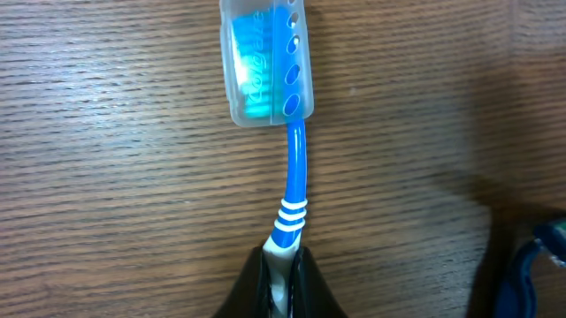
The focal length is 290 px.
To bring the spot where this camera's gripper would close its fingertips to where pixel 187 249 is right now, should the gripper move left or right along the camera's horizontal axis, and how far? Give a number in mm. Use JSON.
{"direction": "left", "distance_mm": 33}

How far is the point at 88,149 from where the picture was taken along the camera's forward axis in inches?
3.66

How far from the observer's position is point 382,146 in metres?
0.100

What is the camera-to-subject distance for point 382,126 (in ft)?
0.326

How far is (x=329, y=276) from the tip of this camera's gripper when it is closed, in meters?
0.023

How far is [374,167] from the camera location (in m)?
0.101

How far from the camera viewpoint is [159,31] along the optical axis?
0.293 ft

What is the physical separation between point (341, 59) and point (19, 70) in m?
0.101

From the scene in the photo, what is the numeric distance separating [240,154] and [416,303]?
0.089 m

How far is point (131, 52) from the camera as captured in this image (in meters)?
0.090

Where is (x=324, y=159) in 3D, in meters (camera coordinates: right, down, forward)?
(0.014, 0.000, 0.099)

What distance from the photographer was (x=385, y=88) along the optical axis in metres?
0.098

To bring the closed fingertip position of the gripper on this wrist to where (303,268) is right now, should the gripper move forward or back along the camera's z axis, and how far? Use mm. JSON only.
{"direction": "back", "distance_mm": 19}

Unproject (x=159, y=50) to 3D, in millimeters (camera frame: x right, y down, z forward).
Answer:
(-39, -35, 90)

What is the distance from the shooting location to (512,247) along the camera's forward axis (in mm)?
110

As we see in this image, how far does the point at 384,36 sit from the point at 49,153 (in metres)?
0.116

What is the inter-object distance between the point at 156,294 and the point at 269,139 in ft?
0.226

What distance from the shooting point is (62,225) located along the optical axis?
0.315 ft

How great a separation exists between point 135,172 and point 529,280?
0.470 ft

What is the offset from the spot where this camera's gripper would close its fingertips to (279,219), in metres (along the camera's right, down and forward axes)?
(0.000, -0.014, 0.001)

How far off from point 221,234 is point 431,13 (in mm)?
104

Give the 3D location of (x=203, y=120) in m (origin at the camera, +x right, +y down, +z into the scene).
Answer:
(-0.026, -0.013, 0.095)
